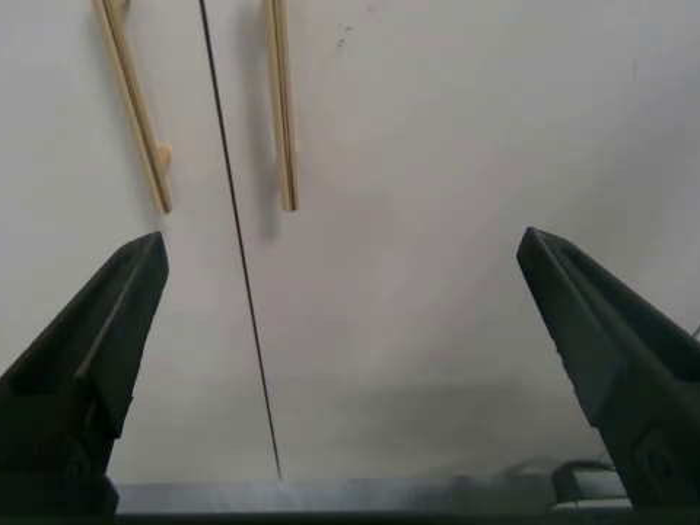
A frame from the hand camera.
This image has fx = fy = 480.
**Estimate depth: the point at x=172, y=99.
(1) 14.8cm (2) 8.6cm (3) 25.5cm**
3

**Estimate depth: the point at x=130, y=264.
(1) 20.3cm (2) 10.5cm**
2

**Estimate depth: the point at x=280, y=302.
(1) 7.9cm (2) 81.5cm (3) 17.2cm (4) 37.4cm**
4

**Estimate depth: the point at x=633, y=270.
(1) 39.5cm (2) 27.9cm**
1

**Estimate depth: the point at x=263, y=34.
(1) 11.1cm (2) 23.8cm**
2

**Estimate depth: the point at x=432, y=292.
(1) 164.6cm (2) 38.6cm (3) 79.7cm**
2

